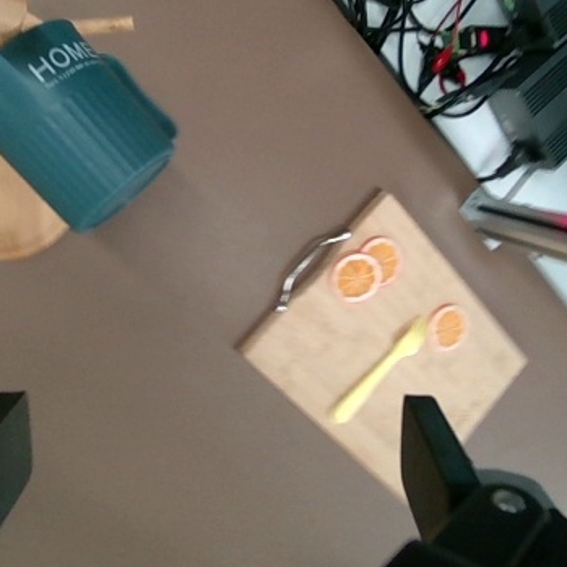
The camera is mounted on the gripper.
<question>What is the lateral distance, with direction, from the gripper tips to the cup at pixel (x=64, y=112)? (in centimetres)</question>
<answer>8.9 cm to the left</answer>
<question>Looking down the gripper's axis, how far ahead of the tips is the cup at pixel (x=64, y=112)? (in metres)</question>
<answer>0.172 m</answer>
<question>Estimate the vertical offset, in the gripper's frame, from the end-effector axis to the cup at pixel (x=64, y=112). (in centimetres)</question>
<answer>9.0 cm up</answer>
